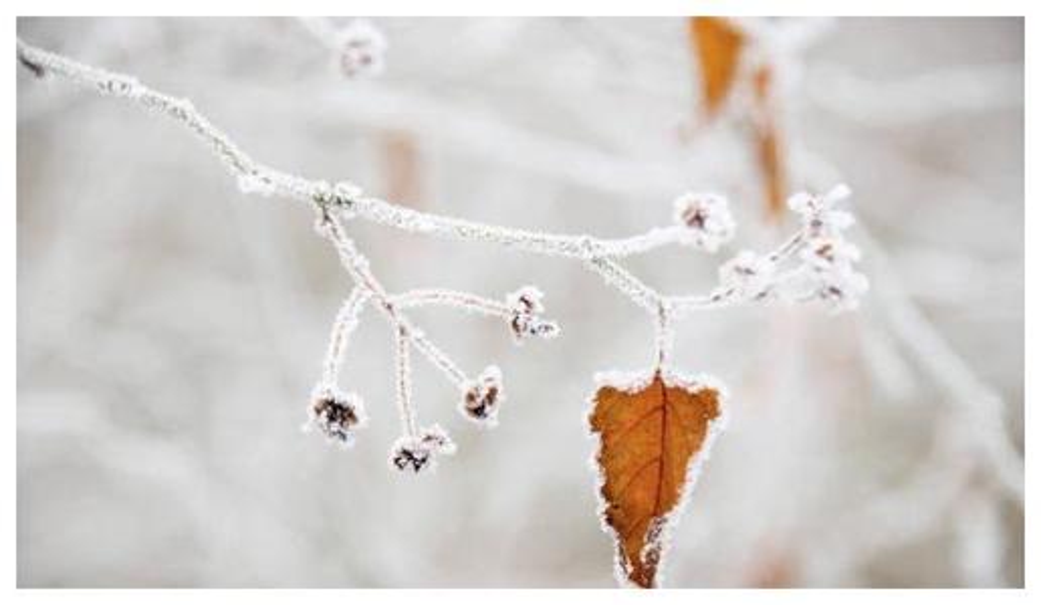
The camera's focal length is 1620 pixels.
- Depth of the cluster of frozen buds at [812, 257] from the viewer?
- 30.1 centimeters.
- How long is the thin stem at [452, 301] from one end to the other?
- 2.2 centimeters.
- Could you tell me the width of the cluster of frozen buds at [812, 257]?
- 2.8 centimeters.
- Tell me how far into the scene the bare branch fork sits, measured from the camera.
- 30.0 centimeters.
